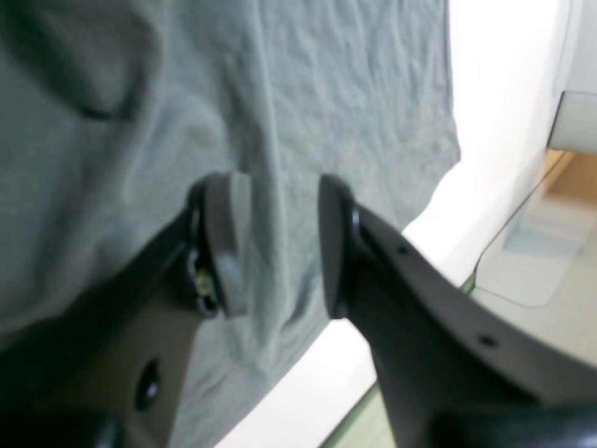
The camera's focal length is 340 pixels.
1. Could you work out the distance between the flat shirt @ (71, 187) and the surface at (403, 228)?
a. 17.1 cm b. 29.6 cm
b
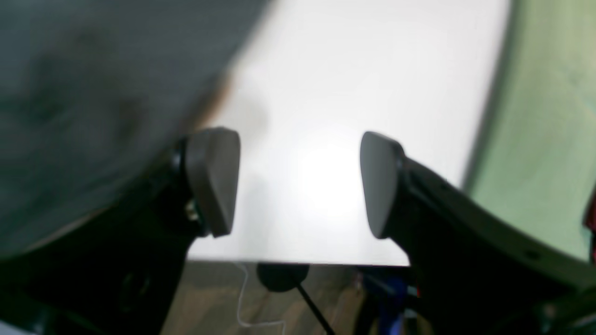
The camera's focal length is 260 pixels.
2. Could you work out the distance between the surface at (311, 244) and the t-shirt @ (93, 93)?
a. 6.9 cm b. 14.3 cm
b
